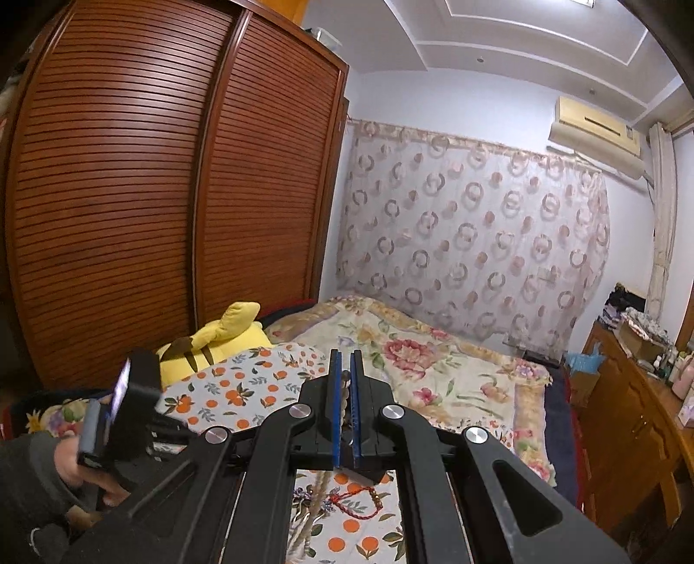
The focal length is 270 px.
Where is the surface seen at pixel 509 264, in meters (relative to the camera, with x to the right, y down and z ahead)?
(1.246, -0.215, 1.762)

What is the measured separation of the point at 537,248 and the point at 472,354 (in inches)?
42.26

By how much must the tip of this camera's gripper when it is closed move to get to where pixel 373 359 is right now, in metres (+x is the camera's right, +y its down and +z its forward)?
(0.119, 0.251, 0.992)

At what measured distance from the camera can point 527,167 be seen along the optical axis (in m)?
1.509

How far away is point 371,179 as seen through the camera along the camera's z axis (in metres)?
2.171

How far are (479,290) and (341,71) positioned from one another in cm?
181.1

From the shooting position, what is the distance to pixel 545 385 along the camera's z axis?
1.002 metres

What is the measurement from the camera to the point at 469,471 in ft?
0.177

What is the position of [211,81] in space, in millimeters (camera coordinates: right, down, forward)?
(-472, -741, 625)

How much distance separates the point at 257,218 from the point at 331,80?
85.2 cm

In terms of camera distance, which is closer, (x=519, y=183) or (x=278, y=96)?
(x=278, y=96)

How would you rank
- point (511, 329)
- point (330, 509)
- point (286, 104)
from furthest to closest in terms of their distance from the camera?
point (511, 329), point (286, 104), point (330, 509)

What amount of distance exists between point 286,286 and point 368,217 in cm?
121.7

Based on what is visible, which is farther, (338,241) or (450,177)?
(338,241)

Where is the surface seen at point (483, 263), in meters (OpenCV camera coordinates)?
(1.066, -0.228, 1.871)

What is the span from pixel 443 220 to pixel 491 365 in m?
1.220

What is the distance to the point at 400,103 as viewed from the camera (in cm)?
188.2

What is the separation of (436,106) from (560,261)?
1593mm

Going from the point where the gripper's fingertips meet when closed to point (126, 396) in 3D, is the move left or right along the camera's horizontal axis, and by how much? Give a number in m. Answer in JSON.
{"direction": "left", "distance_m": 0.159}

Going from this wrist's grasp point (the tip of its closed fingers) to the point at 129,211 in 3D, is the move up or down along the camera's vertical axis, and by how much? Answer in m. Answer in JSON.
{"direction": "up", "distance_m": 0.284}

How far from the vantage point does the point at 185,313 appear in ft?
2.948

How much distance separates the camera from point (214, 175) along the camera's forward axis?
0.782 metres

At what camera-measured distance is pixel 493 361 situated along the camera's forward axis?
3.971 ft

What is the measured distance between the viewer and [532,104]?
1334 mm

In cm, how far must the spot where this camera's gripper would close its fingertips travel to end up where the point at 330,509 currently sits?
28.6

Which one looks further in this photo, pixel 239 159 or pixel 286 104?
pixel 286 104

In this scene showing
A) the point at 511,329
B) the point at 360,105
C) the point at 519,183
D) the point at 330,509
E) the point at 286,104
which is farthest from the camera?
the point at 360,105
